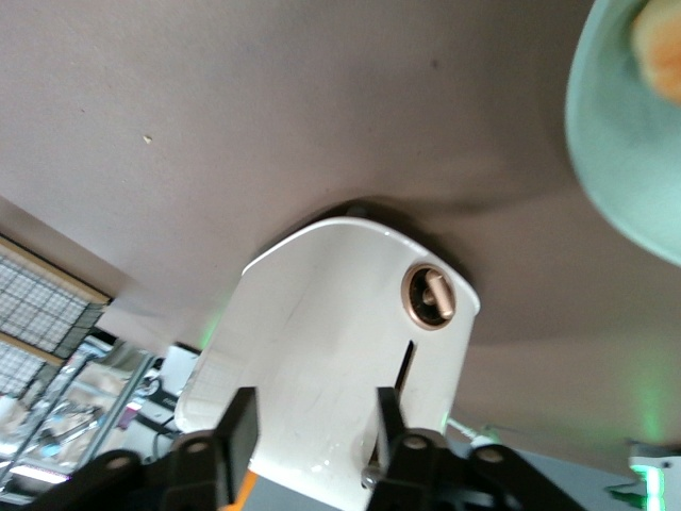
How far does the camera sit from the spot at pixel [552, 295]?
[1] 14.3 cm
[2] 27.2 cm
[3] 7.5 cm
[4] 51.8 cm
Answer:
[2]
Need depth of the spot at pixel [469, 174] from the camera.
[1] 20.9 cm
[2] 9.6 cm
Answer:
[1]
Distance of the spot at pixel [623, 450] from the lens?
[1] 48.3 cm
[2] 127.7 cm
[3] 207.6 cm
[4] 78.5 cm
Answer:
[1]
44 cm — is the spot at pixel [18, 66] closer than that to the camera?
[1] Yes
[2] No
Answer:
[1]
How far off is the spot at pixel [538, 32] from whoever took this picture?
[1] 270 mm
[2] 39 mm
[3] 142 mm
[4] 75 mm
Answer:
[3]
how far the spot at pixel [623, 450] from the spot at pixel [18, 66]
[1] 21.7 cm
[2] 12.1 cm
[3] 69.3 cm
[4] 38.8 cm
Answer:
[3]
